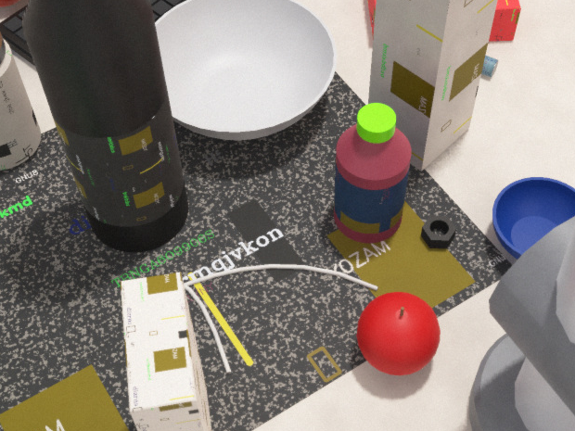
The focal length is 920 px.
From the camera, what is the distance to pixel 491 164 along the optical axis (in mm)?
845

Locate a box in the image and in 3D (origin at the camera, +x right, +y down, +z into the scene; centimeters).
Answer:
(163, 361), at (-7.3, 8.6, 54.4)

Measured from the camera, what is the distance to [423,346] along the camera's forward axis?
68.6 cm

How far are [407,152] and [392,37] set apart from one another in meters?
0.097

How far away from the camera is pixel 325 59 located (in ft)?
2.844

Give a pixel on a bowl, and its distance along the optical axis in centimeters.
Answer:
(244,62), 91.6 centimeters

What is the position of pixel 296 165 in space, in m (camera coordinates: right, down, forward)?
(0.008, -0.046, 0.847)

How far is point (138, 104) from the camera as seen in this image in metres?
0.656

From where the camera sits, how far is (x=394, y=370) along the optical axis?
27.34 inches

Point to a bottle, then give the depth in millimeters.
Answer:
(371, 176), 721 millimeters

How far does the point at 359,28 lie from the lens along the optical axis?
95.0 centimetres

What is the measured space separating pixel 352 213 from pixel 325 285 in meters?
0.065

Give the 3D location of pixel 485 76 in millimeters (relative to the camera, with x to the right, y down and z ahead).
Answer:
(197, -138, 908)

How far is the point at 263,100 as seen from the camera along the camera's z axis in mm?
888

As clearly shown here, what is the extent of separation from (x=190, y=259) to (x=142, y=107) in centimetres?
17.4

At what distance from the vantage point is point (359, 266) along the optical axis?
2.571 ft
